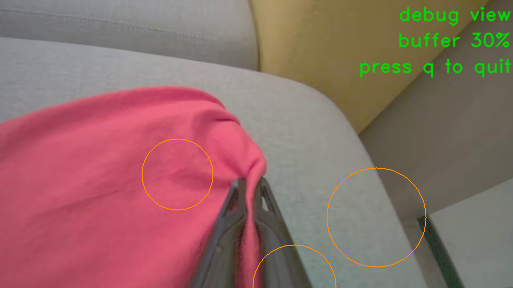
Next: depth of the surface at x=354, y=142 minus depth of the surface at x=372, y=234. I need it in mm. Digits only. 97
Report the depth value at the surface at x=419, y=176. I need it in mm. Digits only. 456
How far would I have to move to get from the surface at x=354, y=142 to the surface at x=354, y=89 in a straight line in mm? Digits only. 192
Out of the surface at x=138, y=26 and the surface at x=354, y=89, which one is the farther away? surface at x=354, y=89
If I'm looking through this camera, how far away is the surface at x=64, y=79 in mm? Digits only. 197
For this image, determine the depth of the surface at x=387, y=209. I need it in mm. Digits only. 246
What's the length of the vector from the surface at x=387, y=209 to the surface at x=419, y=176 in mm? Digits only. 282
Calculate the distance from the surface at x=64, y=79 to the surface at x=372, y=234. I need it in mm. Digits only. 332
